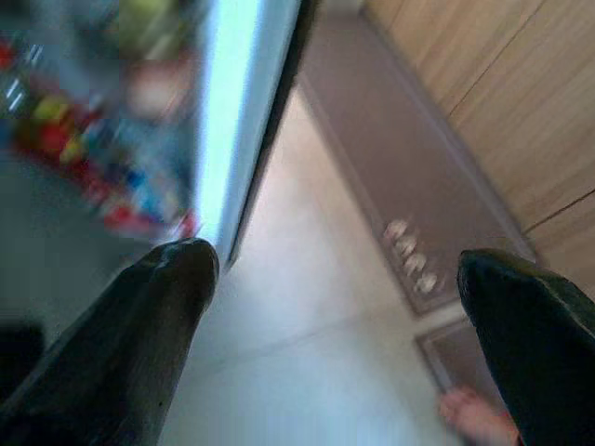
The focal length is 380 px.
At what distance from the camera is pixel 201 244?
96mm

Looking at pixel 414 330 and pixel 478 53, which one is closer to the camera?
pixel 414 330

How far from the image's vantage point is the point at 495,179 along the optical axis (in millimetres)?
1089

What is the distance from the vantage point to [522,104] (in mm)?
960

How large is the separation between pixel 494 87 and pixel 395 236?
51.2 centimetres

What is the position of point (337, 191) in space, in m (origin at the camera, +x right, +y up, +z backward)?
(0.105, 0.075, -0.956)

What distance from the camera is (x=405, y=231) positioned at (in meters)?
0.95

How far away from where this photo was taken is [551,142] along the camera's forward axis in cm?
91.8

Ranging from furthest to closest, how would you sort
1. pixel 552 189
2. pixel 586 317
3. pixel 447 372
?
1. pixel 552 189
2. pixel 447 372
3. pixel 586 317

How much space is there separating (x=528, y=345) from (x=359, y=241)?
0.84 metres

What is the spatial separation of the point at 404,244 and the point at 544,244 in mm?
406

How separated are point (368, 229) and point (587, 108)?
0.56 metres

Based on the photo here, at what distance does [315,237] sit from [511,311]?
0.80 meters

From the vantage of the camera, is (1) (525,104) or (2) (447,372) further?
(1) (525,104)

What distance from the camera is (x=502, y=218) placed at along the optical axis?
3.491ft

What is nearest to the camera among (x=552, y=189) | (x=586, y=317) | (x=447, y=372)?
(x=586, y=317)

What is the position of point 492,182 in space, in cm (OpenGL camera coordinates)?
(58.0, 11.5, -110.1)

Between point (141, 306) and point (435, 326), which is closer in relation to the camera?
point (141, 306)

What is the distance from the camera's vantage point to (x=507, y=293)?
8.0 cm

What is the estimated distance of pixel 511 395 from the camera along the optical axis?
79mm

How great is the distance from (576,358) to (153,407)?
0.249ft

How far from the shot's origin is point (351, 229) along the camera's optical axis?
0.92m

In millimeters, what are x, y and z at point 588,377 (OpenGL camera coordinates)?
(48, -26, -61)
